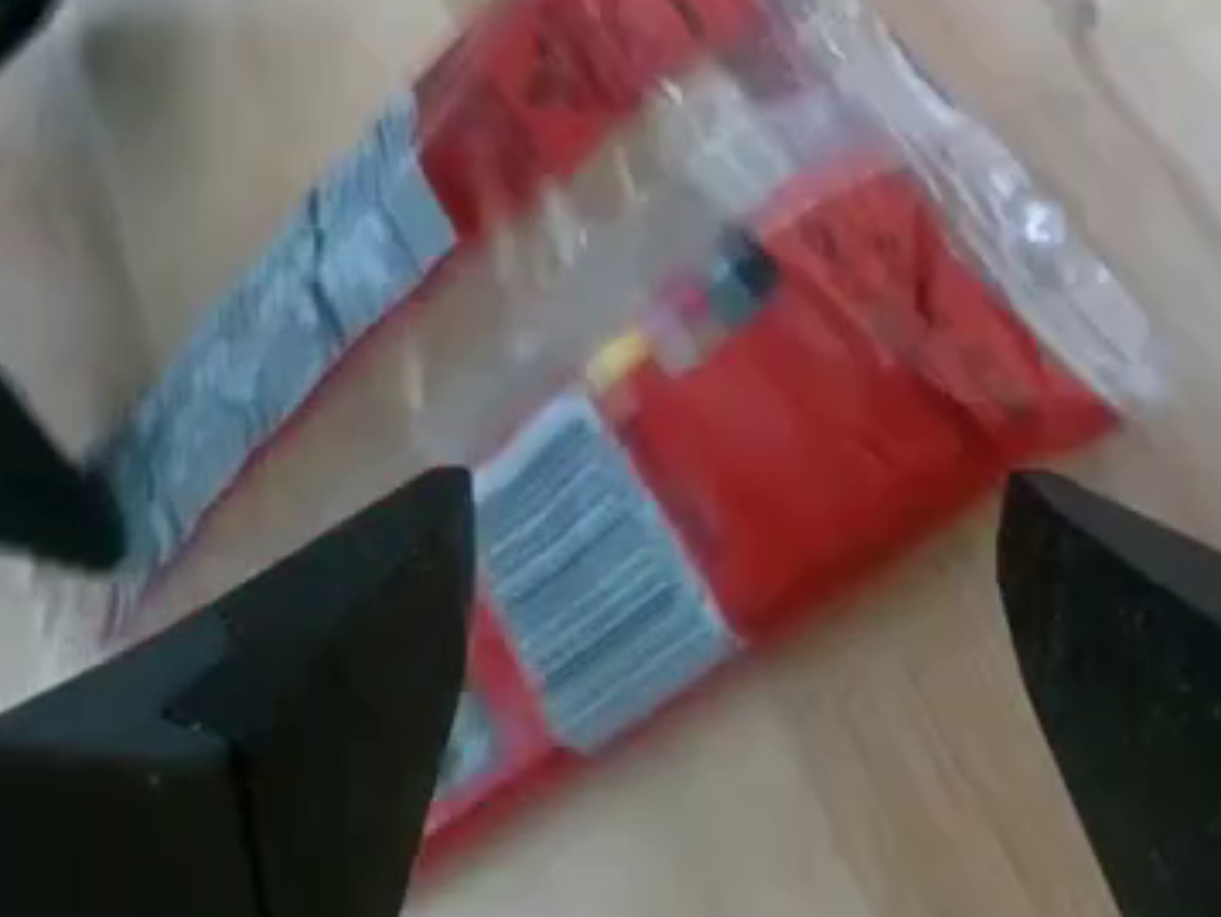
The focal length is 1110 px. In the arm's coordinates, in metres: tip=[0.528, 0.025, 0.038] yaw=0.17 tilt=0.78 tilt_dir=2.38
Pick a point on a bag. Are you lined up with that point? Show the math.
Bag: at (663, 359)
Where the gripper would land if it went straight down: (844, 532)
Offset right in the image ≈ -0.023 m
Offset up in the image ≈ 0.023 m
Image right, in the arm's axes = (cos(yaw), sin(yaw)) = (cos(0.17), sin(0.17)) = (0.986, 0.169)
Image up, in the arm's axes = (-sin(yaw), cos(yaw)) = (-0.169, 0.986)
Move = offset right × image right + offset up × image up = -0.023 × (0.986, 0.169) + 0.023 × (-0.169, 0.986) = (-0.027, 0.019) m
Target = tip + move = (0.528, 0.025) + (-0.027, 0.019) = (0.501, 0.044) m
Distance to move = √((-0.027)² + 0.019²) = 0.033 m
Lined up (within 0.02 m)? 0.033 ≥ 0.02, so no
